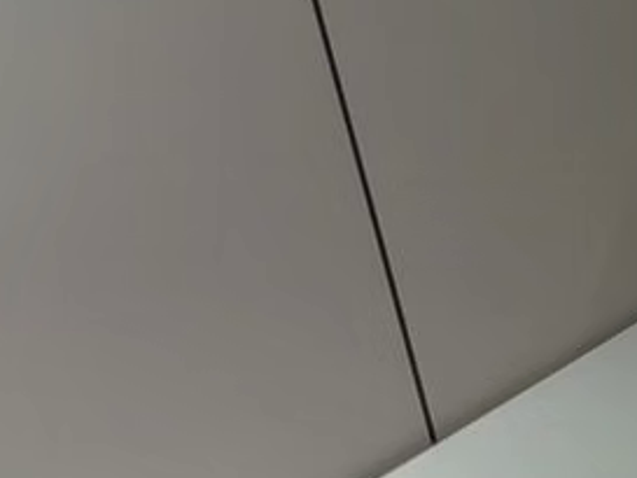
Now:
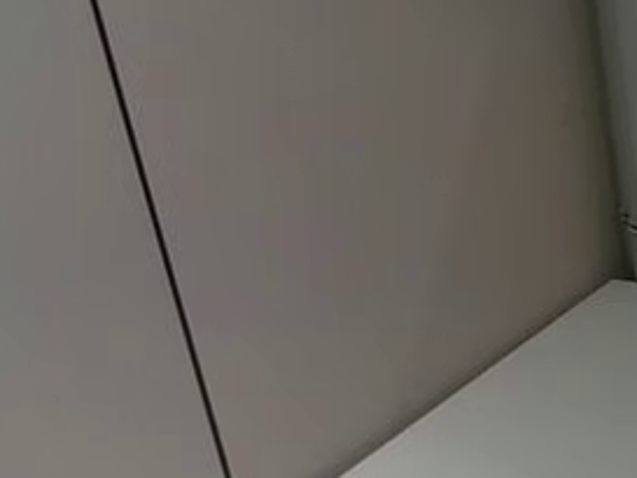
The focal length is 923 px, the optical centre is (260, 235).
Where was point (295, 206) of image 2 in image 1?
[486, 127]
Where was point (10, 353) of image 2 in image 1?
[221, 259]
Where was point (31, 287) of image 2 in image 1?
[239, 201]
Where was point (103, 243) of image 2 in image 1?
[304, 161]
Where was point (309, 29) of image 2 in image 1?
out of view
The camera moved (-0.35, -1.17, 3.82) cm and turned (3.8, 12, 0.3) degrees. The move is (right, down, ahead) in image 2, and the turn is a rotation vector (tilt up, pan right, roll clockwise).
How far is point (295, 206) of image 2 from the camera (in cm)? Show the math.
In image 1: (486, 127)
Lens distortion: small
Without the rotation = (486, 127) rotated by (-3.8, -12, -0.3) degrees = (287, 190)
Shift in y = 190 - 206 = -16 px
Pixels from centre = 190 - 235 = -45 px
Depth = (focal length * move down - pixels from centre * move ahead) / shift = (923 * (-1.17) - (-45) * 3.82) / (-16) = (-1079.91 - (-171.9)) / (-16) = -908.01 / (-16) = 56.8 cm
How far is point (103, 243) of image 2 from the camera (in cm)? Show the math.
In image 1: (304, 161)
Lens distortion: small
Without the rotation = (304, 161) rotated by (-3.8, -12, -0.3) degrees = (109, 222)
Shift in y = 222 - 243 = -21 px
Pixels from centre = 222 - 235 = -13 px
Depth = (focal length * move down - pixels from centre * move ahead) / shift = (923 * (-1.17) - (-13) * 3.82) / (-21) = (-1079.91 - (-49.66)) / (-21) = -1030.25 / (-21) = 49.1 cm
